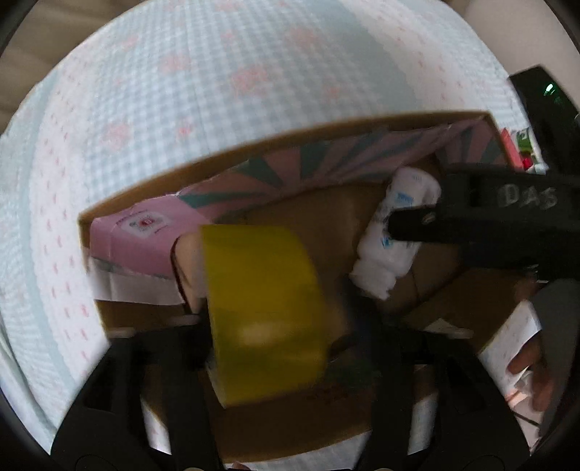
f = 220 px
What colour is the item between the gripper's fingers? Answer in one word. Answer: Yellow
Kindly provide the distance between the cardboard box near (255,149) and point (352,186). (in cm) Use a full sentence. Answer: As the crow flies, the cardboard box near (255,149) to point (352,186) is 12.2 centimeters.
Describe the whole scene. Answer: An open brown box sits on a pale patterned cloth, with a white bottle and some pink packaging inside it. A blurry yellow item is between black gripper fingers in the foreground. A black mechanical part comes in from the right side.
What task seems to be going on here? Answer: Packing or unpacking a box
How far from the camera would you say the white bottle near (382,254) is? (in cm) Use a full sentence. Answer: The white bottle near (382,254) lies at roughly 16.3 centimeters from the camera.
